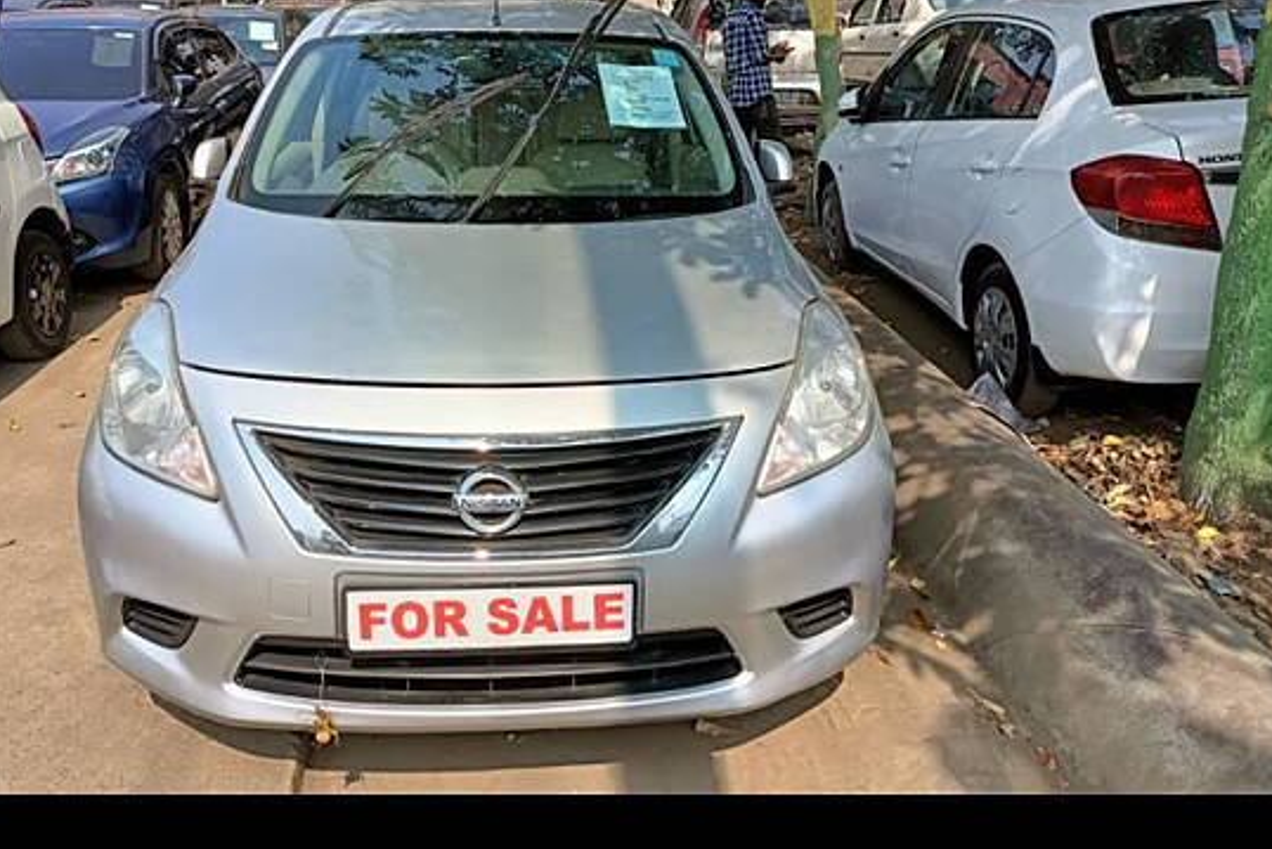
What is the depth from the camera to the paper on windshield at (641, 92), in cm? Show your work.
Edges: (602, 97), (679, 97)
Real span across the line of sight ≈ 23.2 cm
Apparent span = 679 − 602 = 77 px
Focal length ≈ 1150 px
Distance from the camera = focal length × real span ÷ apparent span = 1150 × 23.2 ÷ 77 = 346.5 cm
